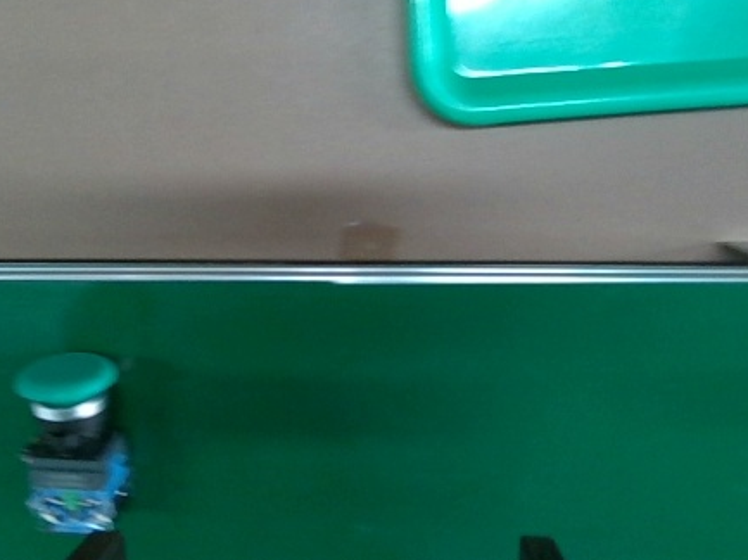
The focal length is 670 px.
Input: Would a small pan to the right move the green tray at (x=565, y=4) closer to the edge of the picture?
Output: no
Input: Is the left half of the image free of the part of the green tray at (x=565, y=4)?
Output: yes
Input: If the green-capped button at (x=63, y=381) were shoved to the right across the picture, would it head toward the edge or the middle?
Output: the middle
